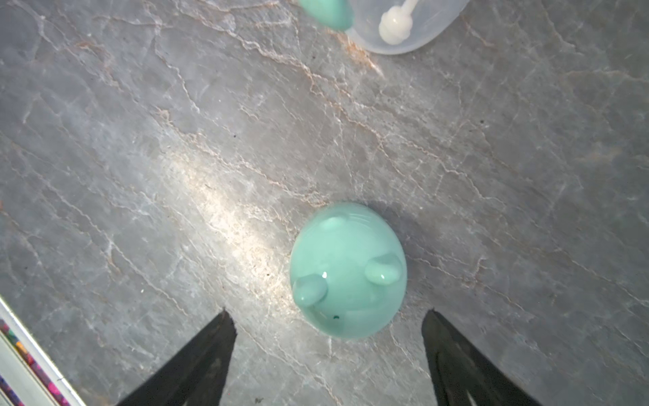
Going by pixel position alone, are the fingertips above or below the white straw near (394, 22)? below
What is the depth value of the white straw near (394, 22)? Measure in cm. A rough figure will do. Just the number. 13
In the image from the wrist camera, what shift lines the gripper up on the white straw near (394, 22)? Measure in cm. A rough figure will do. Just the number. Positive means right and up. 4, 11
